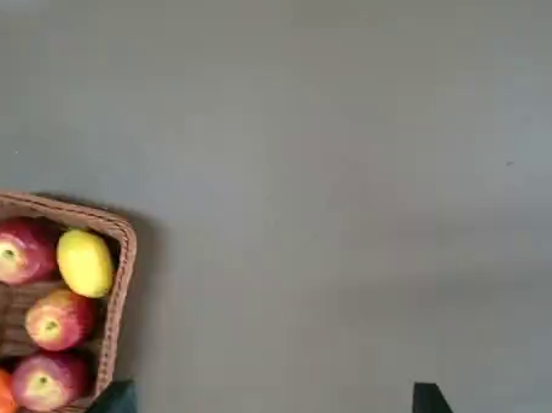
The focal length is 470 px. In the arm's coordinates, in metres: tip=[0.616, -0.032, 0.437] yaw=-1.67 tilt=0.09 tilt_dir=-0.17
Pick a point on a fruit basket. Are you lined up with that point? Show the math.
Fruit basket: pixel (120, 291)
Spot straight below the gripper: (300, 263)
Gap right in the image ≈ -0.207 m
Gap up in the image ≈ -0.027 m
Image right, in the arm's axes = (cos(yaw), sin(yaw)) = (cos(-1.67), sin(-1.67)) = (-0.099, -0.995)
Image up, in the arm's axes = (-sin(yaw), cos(yaw)) = (0.995, -0.099)
Move = gap right * image right + gap up * image up = -0.207 * (-0.099, -0.995) + (-0.027) * (0.995, -0.099) = (-0.006, 0.209) m
New position = tip + move = (0.616, -0.032) + (-0.006, 0.209) = (0.610, 0.177) m
Length of the move = sqrt((-0.006)^2 + 0.209^2) = 0.209 m
Lined up (within 0.02 m)? 0.209 >= 0.02, so no
